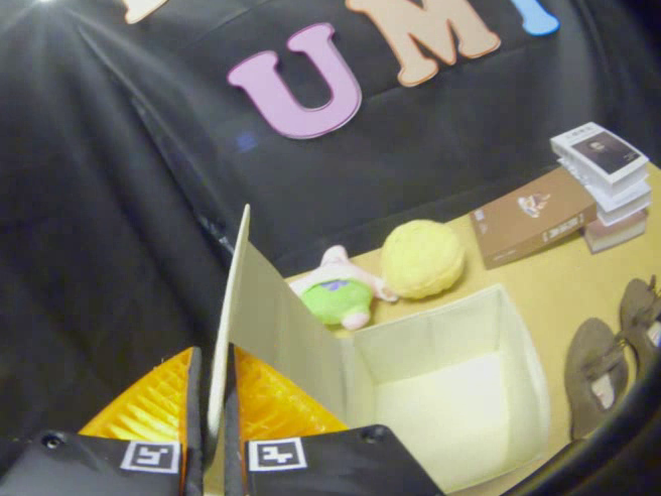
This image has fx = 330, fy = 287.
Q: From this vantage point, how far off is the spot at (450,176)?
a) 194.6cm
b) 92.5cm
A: b)
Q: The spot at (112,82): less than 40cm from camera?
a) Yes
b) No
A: b)
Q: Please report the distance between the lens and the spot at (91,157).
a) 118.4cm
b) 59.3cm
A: b)
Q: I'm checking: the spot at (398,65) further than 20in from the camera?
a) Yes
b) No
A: a)
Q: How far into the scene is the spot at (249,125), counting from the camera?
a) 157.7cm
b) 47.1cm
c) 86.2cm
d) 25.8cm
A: c)
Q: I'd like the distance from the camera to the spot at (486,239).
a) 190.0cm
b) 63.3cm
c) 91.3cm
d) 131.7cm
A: b)
